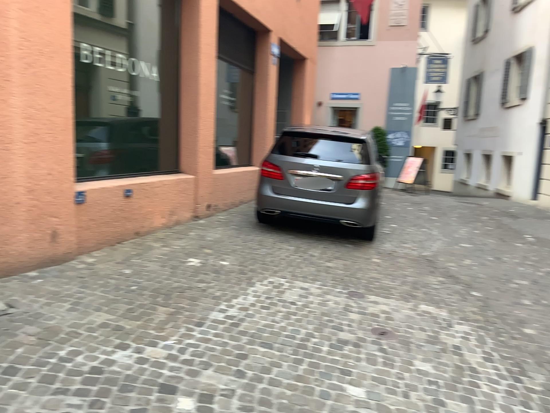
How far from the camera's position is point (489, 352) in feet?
11.1

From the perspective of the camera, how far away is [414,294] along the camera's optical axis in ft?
14.6

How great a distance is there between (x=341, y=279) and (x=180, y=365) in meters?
2.37

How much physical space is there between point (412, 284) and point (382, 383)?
2179 mm

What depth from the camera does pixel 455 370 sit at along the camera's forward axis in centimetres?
305

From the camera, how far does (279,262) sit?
4.95 m

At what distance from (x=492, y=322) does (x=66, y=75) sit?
4.22 meters

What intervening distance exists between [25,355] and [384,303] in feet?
9.42

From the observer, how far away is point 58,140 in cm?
386

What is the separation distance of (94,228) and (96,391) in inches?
97.7

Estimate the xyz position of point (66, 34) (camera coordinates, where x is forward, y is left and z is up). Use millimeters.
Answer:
(3789, 1693, 1429)

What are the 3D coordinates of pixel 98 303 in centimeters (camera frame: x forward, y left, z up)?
(334, 126, -71)

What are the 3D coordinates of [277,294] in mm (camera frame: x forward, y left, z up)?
(3986, -58, -768)

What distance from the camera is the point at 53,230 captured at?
3947 millimetres

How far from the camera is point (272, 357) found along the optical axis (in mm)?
2883

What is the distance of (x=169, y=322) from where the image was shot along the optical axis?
318 cm

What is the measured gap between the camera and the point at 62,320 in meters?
2.97

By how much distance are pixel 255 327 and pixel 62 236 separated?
6.52 ft
